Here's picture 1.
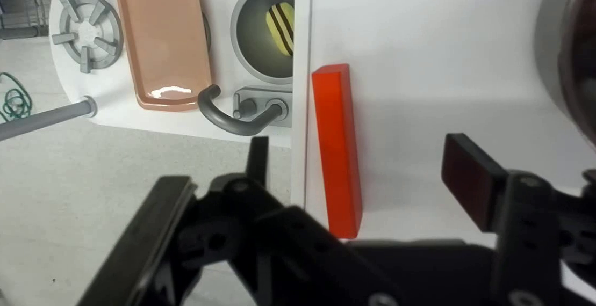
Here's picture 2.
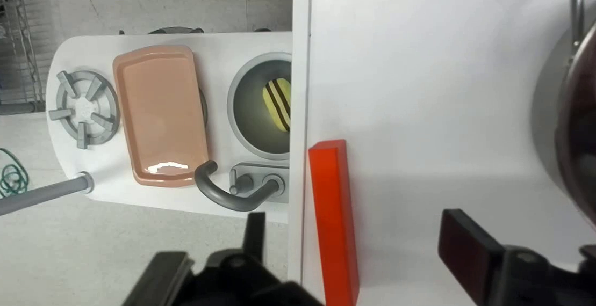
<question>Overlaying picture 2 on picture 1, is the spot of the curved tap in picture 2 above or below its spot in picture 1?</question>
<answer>below</answer>
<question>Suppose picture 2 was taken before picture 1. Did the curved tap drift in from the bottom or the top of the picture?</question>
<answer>the bottom</answer>
